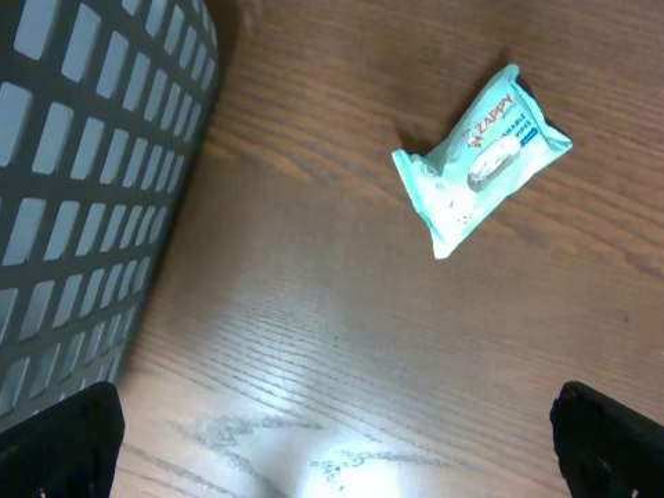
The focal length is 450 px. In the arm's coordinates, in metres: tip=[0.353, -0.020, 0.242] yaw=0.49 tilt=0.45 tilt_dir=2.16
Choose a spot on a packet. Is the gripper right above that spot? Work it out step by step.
Packet: at (505, 143)
Where the gripper would land: (348, 292)
Offset right in the image ≈ 0.104 m
Offset up in the image ≈ 0.104 m
Image right, in the arm's axes = (cos(yaw), sin(yaw)) = (cos(0.49), sin(0.49)) = (0.882, 0.471)
Image up, in the arm's axes = (-sin(yaw), cos(yaw)) = (-0.471, 0.882)
Move = offset right × image right + offset up × image up = 0.104 × (0.882, 0.471) + 0.104 × (-0.471, 0.882) = (0.043, 0.141) m
New position = tip + move = (0.353, -0.020) + (0.043, 0.141) = (0.396, 0.121) m
Distance to move = √(0.043² + 0.141²) = 0.147 m
Lined up (within 0.02 m)? 0.147 ≥ 0.02, so no
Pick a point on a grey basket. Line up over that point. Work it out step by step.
Grey basket: at (50, 91)
Where the gripper would land: (348, 292)
Offset right in the image ≈ -0.102 m
Offset up in the image ≈ 0.089 m
Image right, in the arm's axes = (cos(yaw), sin(yaw)) = (cos(0.49), sin(0.49)) = (0.882, 0.471)
Image up, in the arm's axes = (-sin(yaw), cos(yaw)) = (-0.471, 0.882)
Move = offset right × image right + offset up × image up = -0.102 × (0.882, 0.471) + 0.089 × (-0.471, 0.882) = (-0.132, 0.030) m
New position = tip + move = (0.353, -0.020) + (-0.132, 0.030) = (0.221, 0.010) m
Distance to move = √((-0.132)² + 0.030²) = 0.135 m
Lined up to begin with (within 0.02 m)? 0.135 ≥ 0.02, so no
